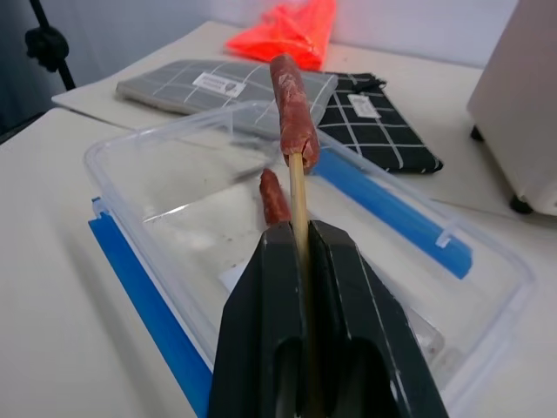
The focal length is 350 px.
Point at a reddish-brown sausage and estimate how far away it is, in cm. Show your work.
Location: (275, 206)
Endpoints: (262, 198), (283, 193)
Size in pixels = √((283 - 262)² + (198 - 193)²) = 22 px
True size ≈ 1.6 cm
Depth = focal length × true size / size in pixels = 350 × 1.6 / 22 = 25.5 cm
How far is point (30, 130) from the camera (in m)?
0.339
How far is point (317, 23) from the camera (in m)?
0.551
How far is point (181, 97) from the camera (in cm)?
37.8
